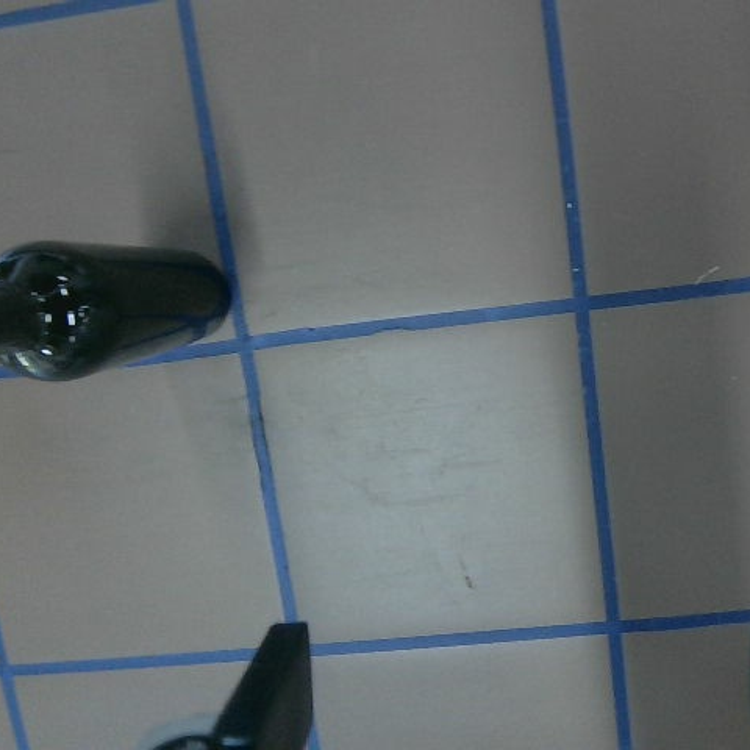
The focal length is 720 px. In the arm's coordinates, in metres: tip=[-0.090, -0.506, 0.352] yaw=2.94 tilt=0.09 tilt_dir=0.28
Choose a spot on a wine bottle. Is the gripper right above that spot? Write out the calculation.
Wine bottle: at (64, 311)
Spot straight below the gripper: (526, 385)
Offset right in the image ≈ -0.227 m
Offset up in the image ≈ 0.064 m
Image right, in the arm's axes = (cos(yaw), sin(yaw)) = (cos(2.94), sin(2.94)) = (-0.980, 0.200)
Image up, in the arm's axes = (-sin(yaw), cos(yaw)) = (-0.200, -0.980)
Move = offset right × image right + offset up × image up = -0.227 × (-0.980, 0.200) + 0.064 × (-0.200, -0.980) = (0.210, -0.108) m
New position = tip + move = (-0.090, -0.506) + (0.210, -0.108) = (0.120, -0.614) m
Distance to move = √(0.210² + (-0.108)²) = 0.236 m
Lined up (within 0.02 m)? 0.236 ≥ 0.02, so no
